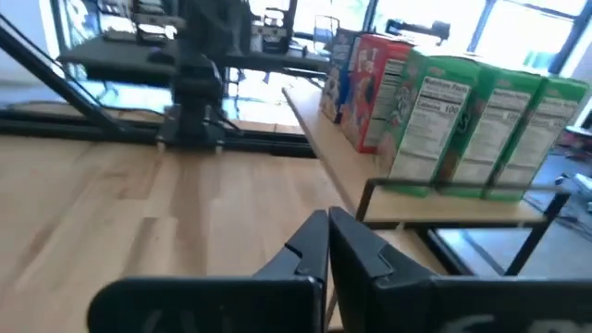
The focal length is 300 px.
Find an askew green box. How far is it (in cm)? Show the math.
Position in the image: (558, 97)
Opposite edges: (511, 183), (568, 79)
Size in the image = sqrt((568 - 511)^2 + (183 - 79)^2) = 119 px
Real size ≈ 9.8 cm
Depth = focal length * real size / size in the image = 300 * 9.8 / 119 = 24.7 cm
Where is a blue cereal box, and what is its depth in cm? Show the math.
Position in the image: (346, 41)
Opposite edges: (329, 116), (348, 31)
Size in the image = sqrt((348 - 329)^2 + (116 - 31)^2) = 87 px
Real size ≈ 11.8 cm
Depth = focal length * real size / size in the image = 300 * 11.8 / 87 = 40.7 cm
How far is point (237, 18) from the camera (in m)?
0.339
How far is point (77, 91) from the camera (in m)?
0.520
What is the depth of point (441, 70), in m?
0.224
